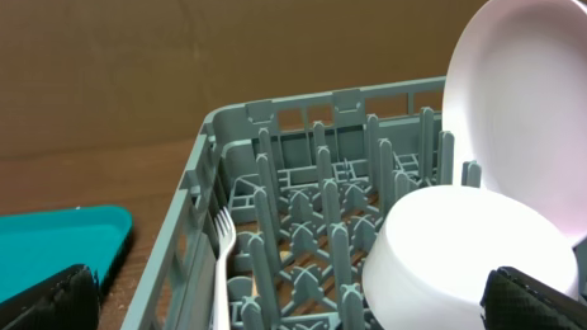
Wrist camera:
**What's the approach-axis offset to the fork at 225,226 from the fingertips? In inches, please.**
8.9 in.

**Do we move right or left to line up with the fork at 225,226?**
Left.

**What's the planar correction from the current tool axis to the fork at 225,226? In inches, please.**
2.3 in to the left / 6.0 in down.

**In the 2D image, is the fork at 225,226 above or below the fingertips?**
Above.

